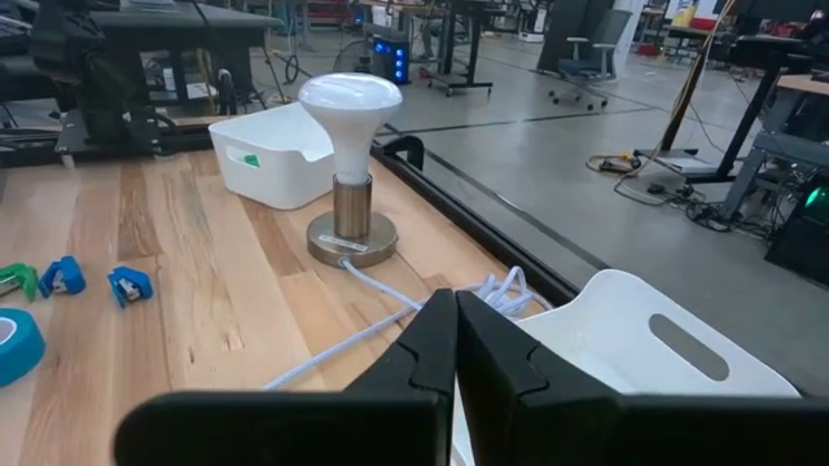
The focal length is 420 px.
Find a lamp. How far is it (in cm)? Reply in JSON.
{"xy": [352, 101], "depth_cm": 35.9}
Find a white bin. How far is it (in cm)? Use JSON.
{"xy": [298, 162], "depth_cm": 49.4}
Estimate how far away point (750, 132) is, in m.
2.914
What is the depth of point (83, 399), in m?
0.279
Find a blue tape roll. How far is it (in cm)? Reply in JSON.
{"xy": [21, 338], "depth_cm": 28.8}
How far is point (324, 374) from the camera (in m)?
0.313
